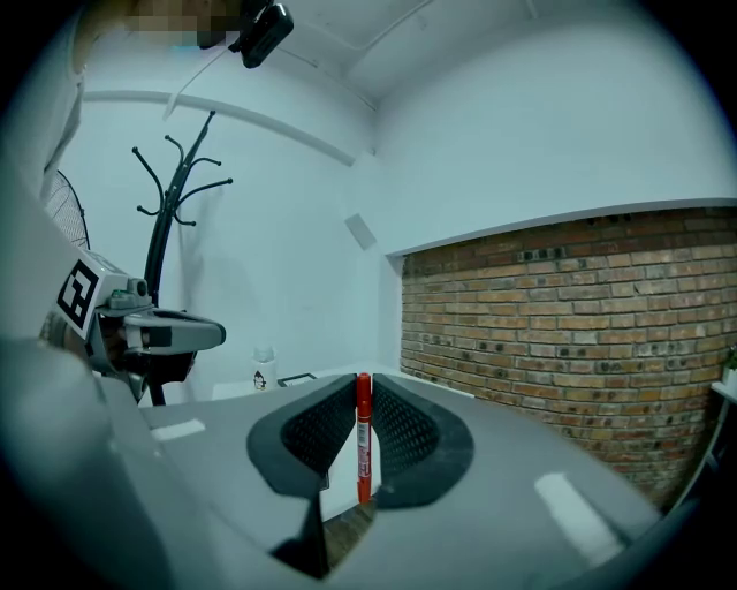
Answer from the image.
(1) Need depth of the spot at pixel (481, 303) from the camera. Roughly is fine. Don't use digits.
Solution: seventy-one centimetres
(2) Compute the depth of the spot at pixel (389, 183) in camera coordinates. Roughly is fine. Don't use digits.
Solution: one hundred centimetres
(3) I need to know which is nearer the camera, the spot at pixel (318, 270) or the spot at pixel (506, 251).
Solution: the spot at pixel (506, 251)
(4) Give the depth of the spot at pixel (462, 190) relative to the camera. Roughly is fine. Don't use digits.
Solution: sixty-five centimetres
